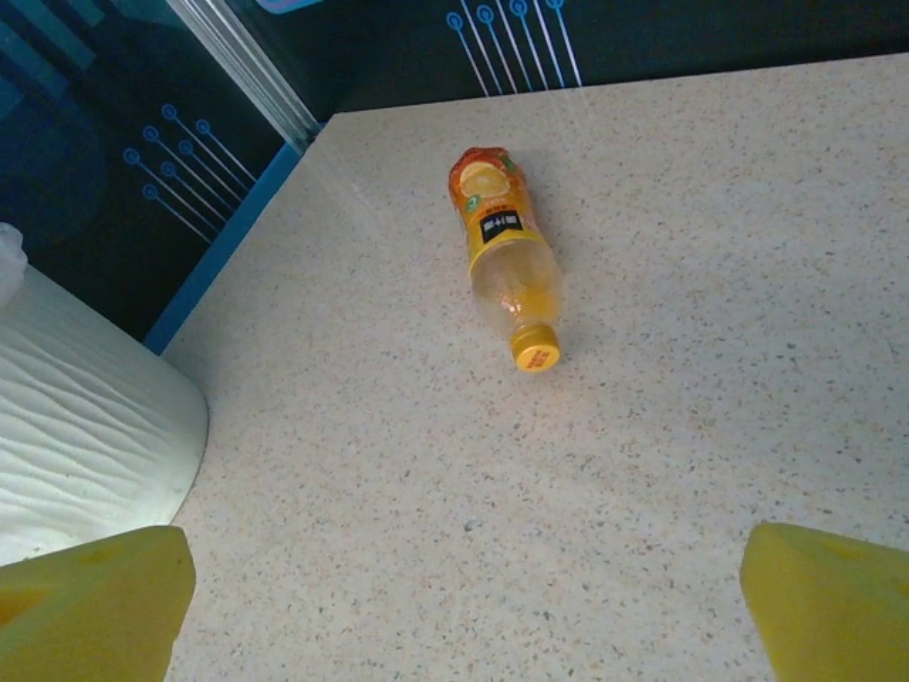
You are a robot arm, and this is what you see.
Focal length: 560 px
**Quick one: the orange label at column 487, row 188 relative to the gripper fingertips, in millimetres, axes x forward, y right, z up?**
332, 22, 156

